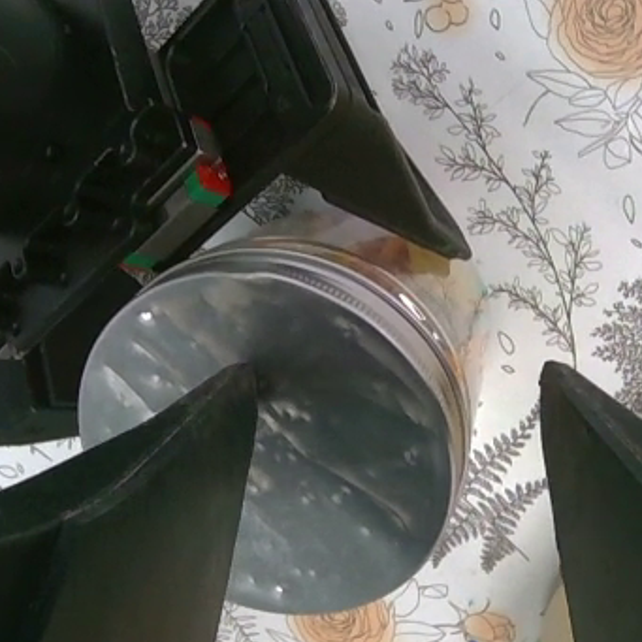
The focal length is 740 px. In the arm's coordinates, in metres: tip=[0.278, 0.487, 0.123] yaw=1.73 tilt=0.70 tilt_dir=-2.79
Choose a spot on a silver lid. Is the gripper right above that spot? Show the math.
Silver lid: at (358, 458)
Spot straight below the gripper: (396, 382)
Error right in the image: about -0.008 m
Error up in the image: about -0.017 m
Image right, in the arm's axes = (cos(yaw), sin(yaw)) = (cos(1.73), sin(1.73)) = (-0.159, 0.987)
Image up, in the arm's axes = (-sin(yaw), cos(yaw)) = (-0.987, -0.159)
Move = error right * image right + error up * image up = -0.008 * (-0.159, 0.987) + (-0.017) * (-0.987, -0.159) = (0.018, -0.005) m
Target = tip + move = (0.278, 0.487) + (0.018, -0.005) = (0.296, 0.482) m
Length of the move = sqrt(0.018^2 + (-0.005)^2) = 0.019 m
Lined up (within 0.02 m)? 0.019 < 0.02, so yes
